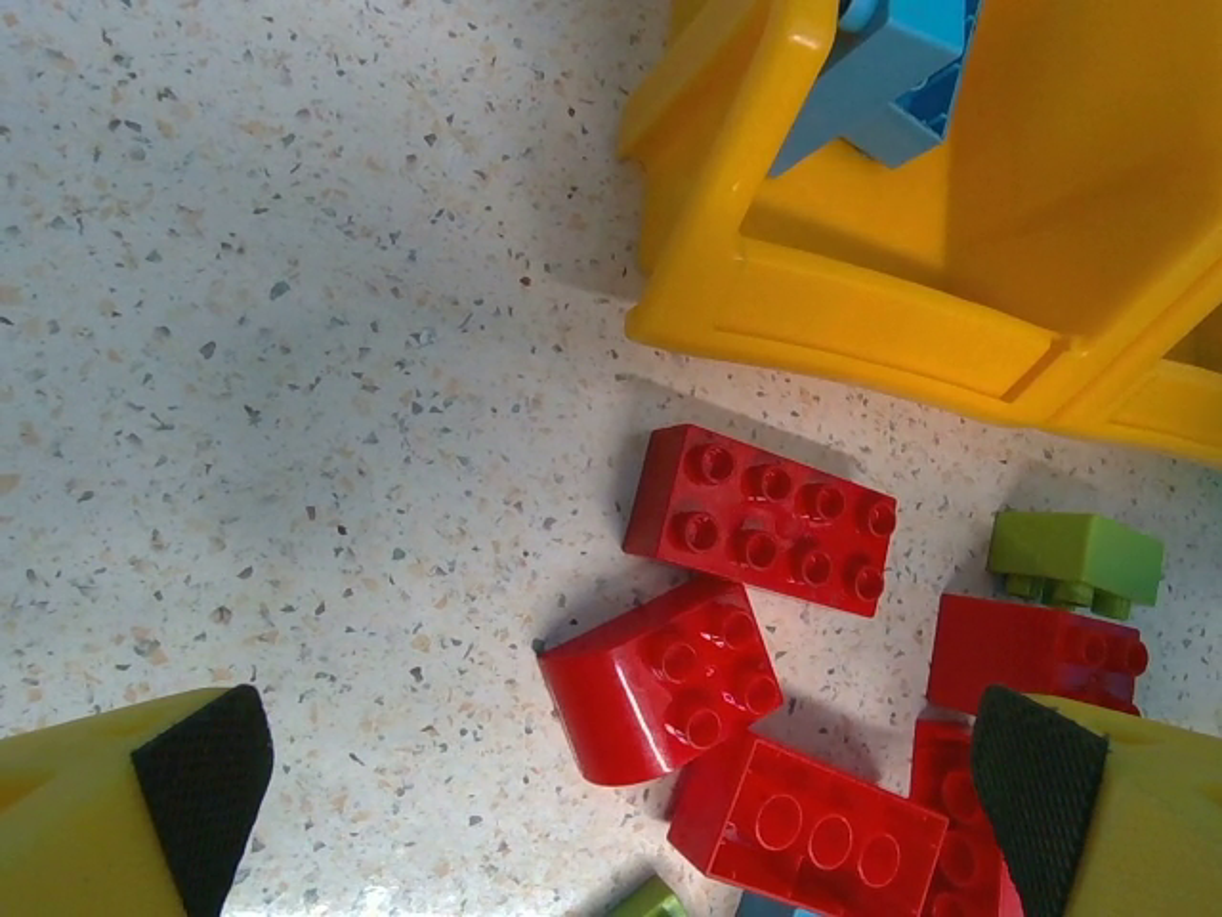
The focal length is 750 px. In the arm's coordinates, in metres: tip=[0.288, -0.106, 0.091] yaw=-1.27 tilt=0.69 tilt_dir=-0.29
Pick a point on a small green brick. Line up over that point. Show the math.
Small green brick: pixel (1058, 558)
Spot straight below the gripper: (474, 638)
Gap right in the picture ≈ 0.158 m
Gap up in the picture ≈ 0.015 m
Picture right, in the arm's axes = (cos(yaw), sin(yaw)) = (cos(-1.27), sin(-1.27)) = (0.296, -0.955)
Picture up, in the arm's axes = (-sin(yaw), cos(yaw)) = (0.955, 0.296)
Move = gap right × picture right + gap up × picture up = 0.158 × (0.296, -0.955) + 0.015 × (0.955, 0.296) = (0.061, -0.146) m
Goal = tip + move = (0.288, -0.106) + (0.061, -0.146) = (0.349, -0.252) m
Distance to move = √(0.061² + (-0.146)²) = 0.158 m
Lined up already (within 0.02 m)? 0.158 ≥ 0.02, so no
